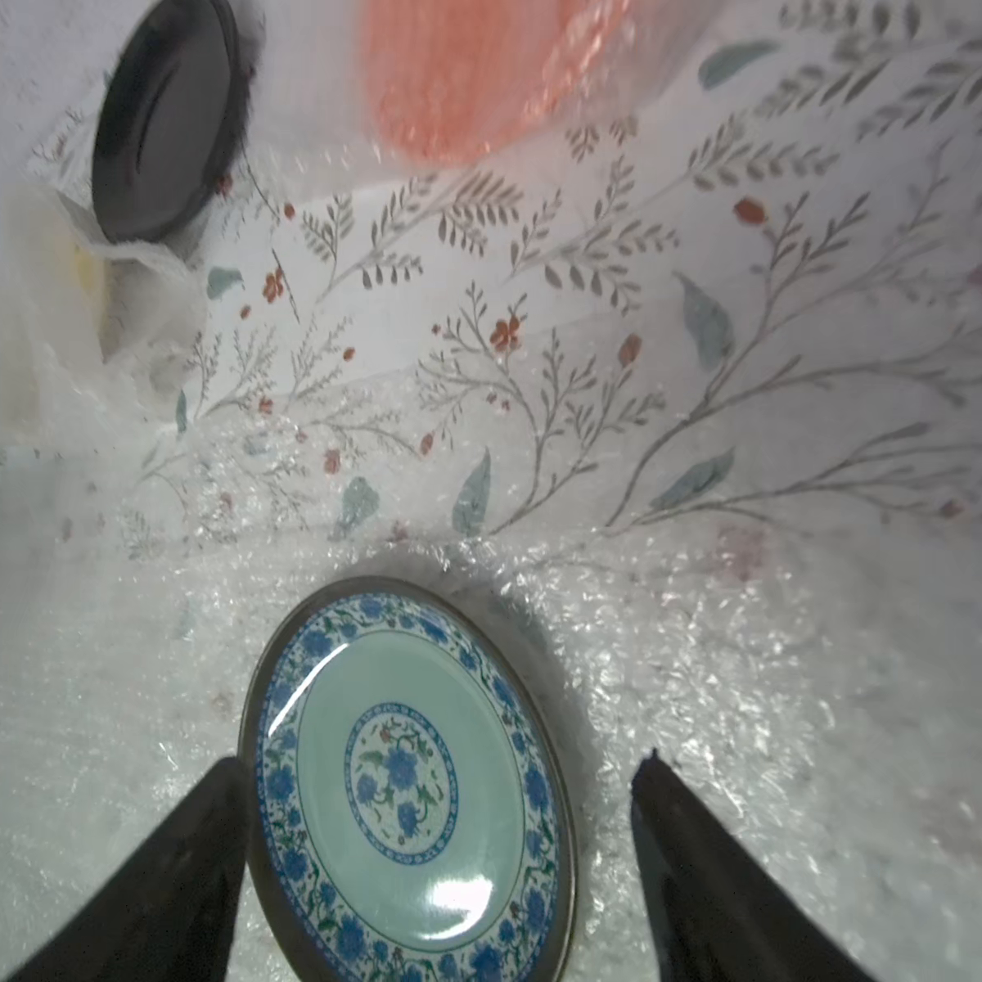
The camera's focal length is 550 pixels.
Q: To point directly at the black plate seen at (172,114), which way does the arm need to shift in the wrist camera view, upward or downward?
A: Up.
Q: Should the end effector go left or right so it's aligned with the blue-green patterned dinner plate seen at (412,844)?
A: Left.
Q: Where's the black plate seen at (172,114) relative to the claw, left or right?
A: Left.
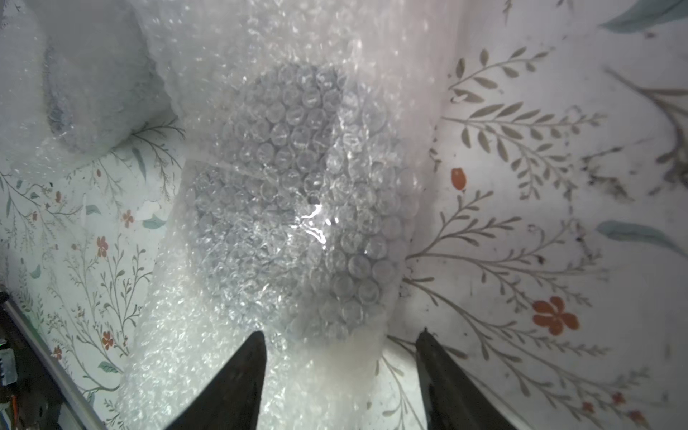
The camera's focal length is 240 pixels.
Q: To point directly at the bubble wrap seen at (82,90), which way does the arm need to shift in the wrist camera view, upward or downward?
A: Up.
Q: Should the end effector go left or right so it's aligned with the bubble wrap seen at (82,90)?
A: Left.
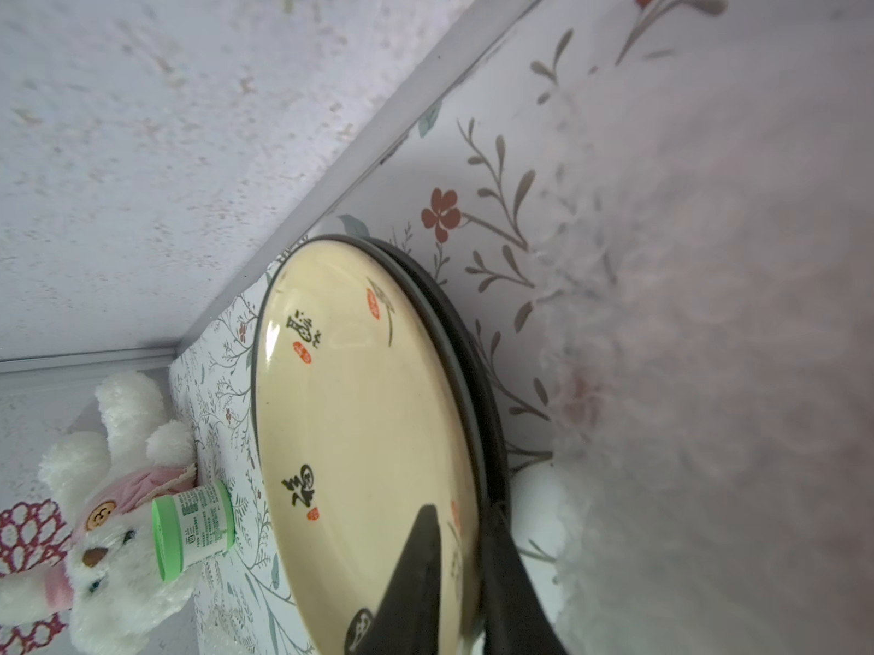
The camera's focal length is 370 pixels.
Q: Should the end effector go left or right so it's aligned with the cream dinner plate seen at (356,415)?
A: Left.
